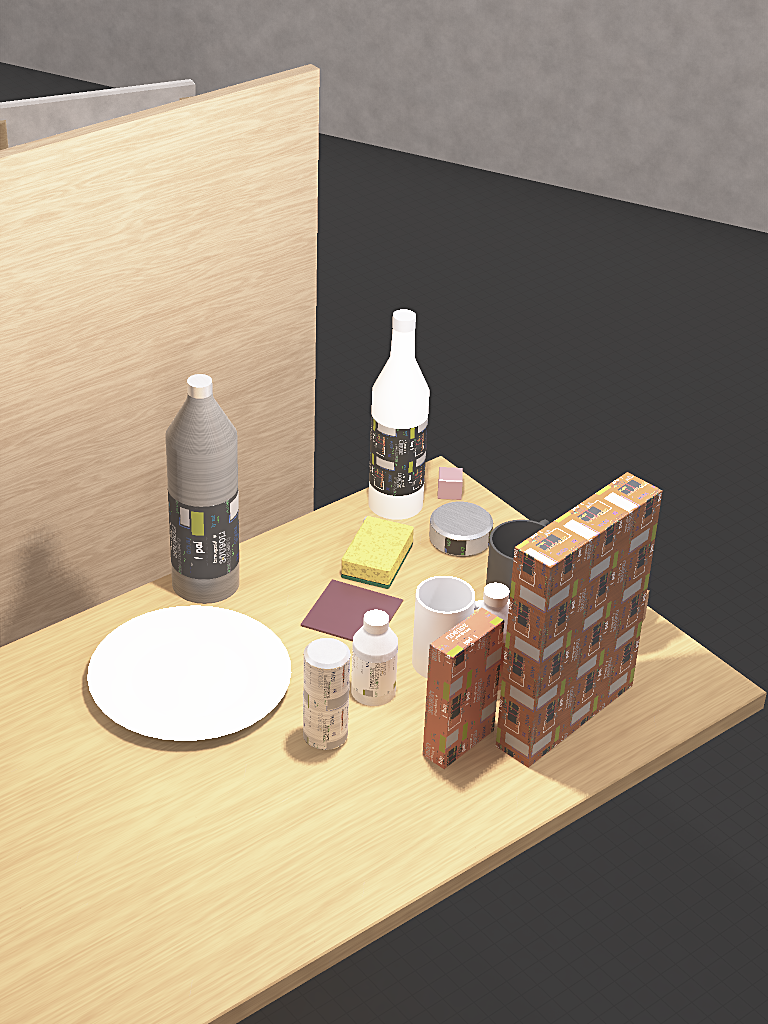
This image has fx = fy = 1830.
Using depth, how far is the box at x=462, y=687 from the spot at pixel x=240, y=717? No need to be exact.
0.3 metres
how much farther is the spot at pixel x=423, y=171 compared to the box at x=462, y=687
No need to be exact.
3.2 metres
How far away does the can at x=326, y=693 sit from the point where this was shot? No need to be exact.
2.1 metres
